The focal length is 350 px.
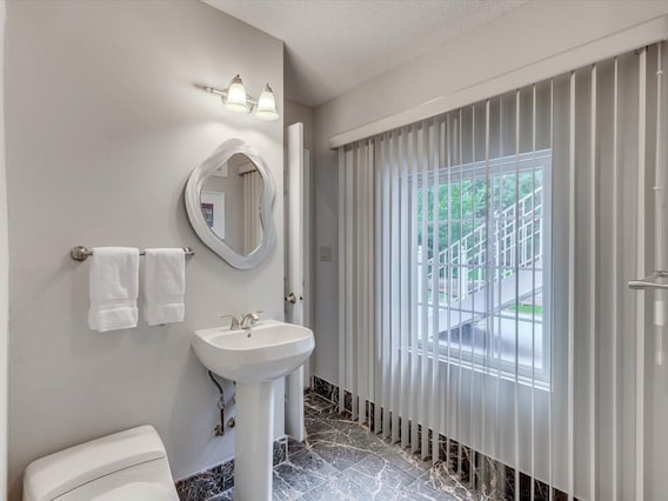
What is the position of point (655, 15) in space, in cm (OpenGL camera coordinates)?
(123, 90, -140)

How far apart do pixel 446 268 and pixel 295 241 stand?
0.90 m

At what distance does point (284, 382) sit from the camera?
2.15 metres

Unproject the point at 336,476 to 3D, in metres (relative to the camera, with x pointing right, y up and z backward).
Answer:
(0.01, -1.24, -1.90)

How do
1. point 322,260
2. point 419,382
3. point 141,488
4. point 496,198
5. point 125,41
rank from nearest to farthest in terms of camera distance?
1. point 141,488
2. point 125,41
3. point 496,198
4. point 419,382
5. point 322,260

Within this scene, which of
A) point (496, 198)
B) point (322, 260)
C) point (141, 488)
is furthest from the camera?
point (322, 260)

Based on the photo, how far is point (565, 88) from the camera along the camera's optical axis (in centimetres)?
161

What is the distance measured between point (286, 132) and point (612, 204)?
1.80 meters

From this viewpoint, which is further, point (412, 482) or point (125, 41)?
point (412, 482)

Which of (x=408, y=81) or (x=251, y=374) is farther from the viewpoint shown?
(x=408, y=81)

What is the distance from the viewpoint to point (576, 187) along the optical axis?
1584mm

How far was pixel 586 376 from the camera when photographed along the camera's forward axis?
1561 millimetres

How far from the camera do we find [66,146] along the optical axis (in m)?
1.34

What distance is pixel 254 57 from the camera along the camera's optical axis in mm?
1939

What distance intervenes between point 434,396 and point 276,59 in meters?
2.20

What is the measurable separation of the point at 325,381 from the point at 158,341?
1.62 meters

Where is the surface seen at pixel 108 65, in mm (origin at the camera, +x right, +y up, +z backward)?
(-963, 790, -1443)

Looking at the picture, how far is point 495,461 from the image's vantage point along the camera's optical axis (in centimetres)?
182

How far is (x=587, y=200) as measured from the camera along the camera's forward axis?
157cm

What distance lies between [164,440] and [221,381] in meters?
0.35

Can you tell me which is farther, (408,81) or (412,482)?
(408,81)

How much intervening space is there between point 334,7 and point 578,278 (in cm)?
173

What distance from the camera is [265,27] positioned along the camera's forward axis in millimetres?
1936
